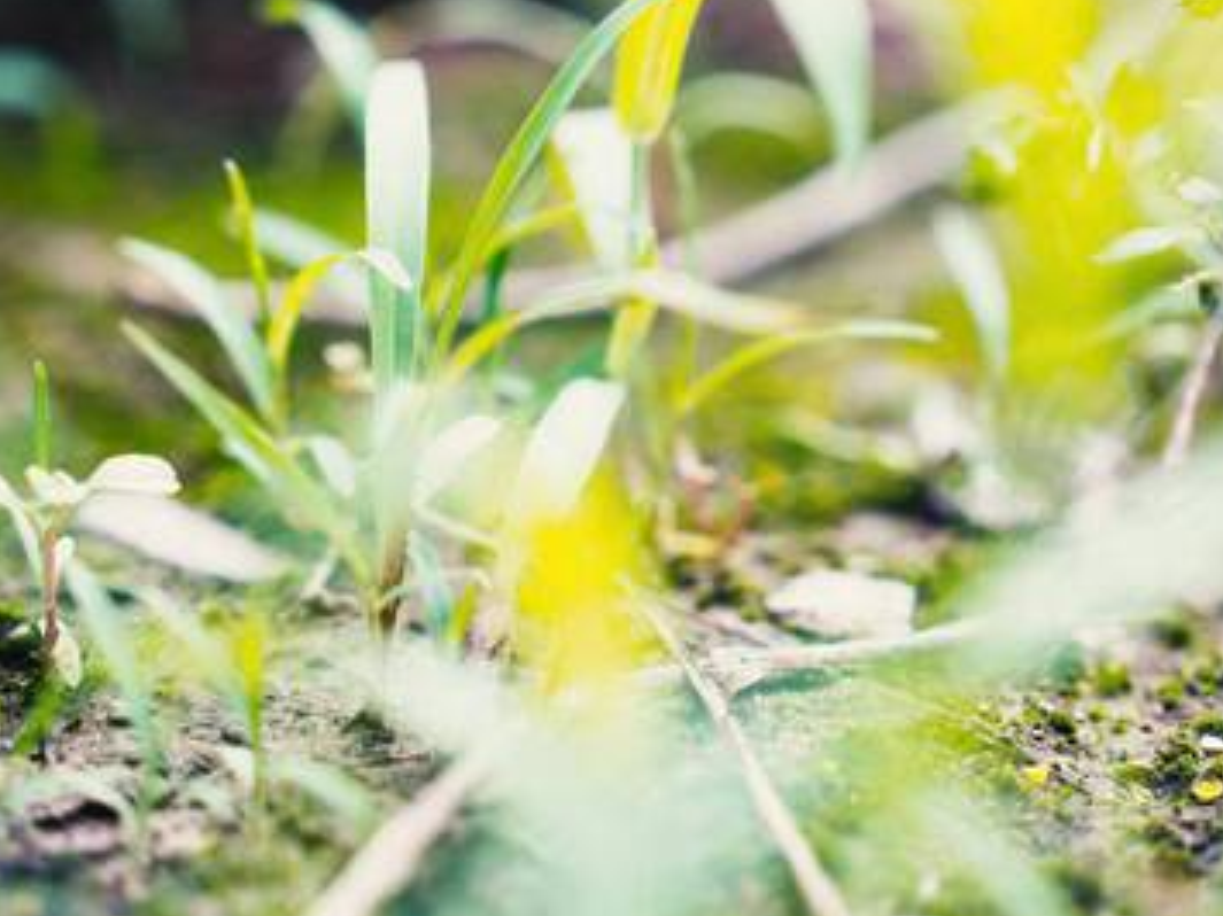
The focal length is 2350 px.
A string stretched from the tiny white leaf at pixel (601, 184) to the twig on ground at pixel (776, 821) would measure 8.5 centimetres.
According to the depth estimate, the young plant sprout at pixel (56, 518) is 22.3 centimetres from the camera.
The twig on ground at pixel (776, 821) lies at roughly 21.3 centimetres from the camera.
